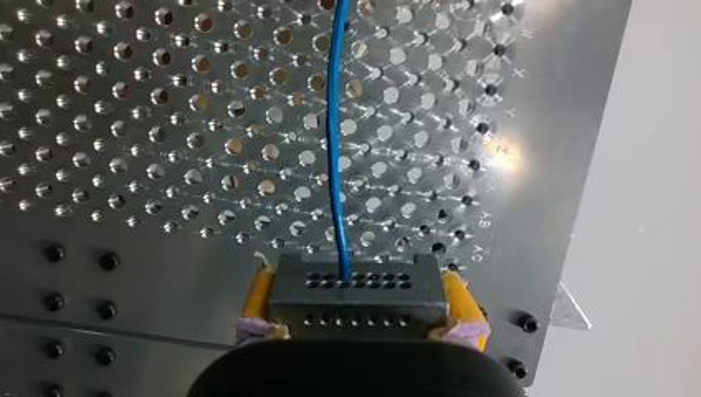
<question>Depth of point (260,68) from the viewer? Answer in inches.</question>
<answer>About 10.2 inches.</answer>
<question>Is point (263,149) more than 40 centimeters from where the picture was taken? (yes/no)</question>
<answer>No.</answer>
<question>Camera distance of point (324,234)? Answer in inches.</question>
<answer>About 11.0 inches.</answer>
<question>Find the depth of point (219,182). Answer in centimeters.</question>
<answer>About 27.2 centimeters.</answer>
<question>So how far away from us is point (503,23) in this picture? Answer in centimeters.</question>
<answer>About 25.3 centimeters.</answer>
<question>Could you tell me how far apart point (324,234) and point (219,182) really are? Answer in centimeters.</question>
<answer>About 6.4 centimeters.</answer>
